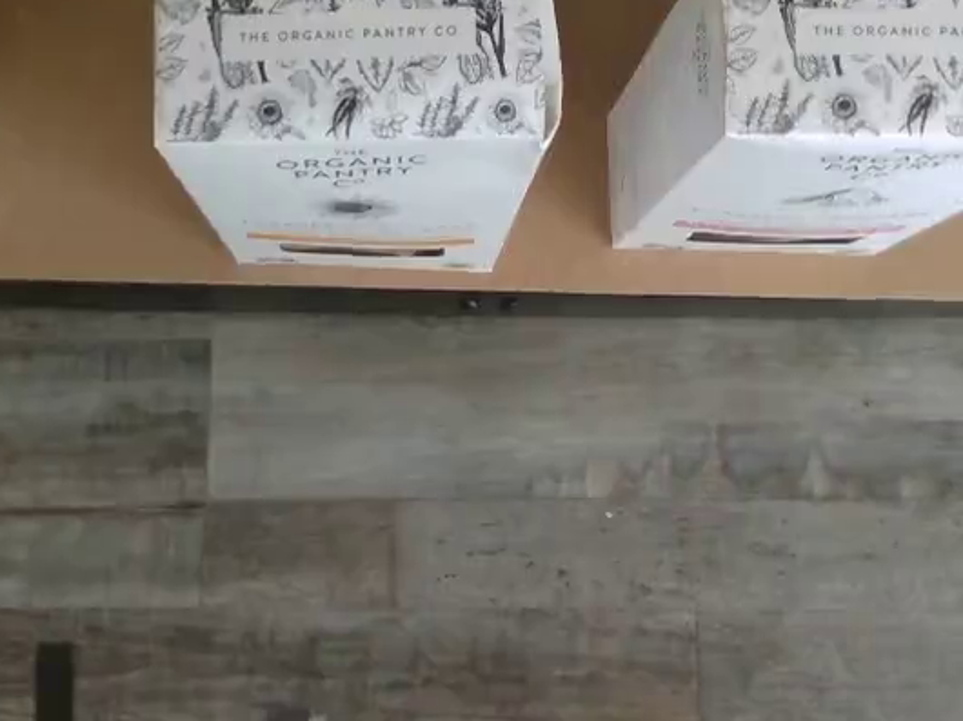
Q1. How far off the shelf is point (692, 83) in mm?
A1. 152 mm

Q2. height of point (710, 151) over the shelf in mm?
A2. 164 mm

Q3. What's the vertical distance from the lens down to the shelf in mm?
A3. 499 mm

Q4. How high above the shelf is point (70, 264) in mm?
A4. 0 mm

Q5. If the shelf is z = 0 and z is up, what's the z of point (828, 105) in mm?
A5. 182 mm

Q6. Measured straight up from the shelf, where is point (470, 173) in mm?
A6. 151 mm

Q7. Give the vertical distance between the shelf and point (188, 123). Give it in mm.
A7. 182 mm

